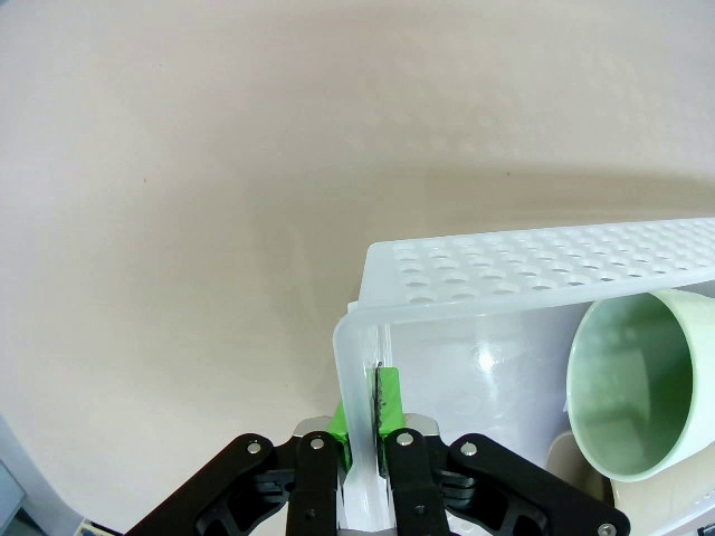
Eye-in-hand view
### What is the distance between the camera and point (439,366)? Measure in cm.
About 21.0 cm from the camera.

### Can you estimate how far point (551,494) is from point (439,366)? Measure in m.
It's about 0.131 m.

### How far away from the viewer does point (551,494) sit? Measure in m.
It's about 0.079 m away.

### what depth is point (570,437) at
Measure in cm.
Around 21.1 cm.

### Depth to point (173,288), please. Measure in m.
Point (173,288) sits about 0.218 m away.

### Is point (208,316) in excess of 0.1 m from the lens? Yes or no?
yes

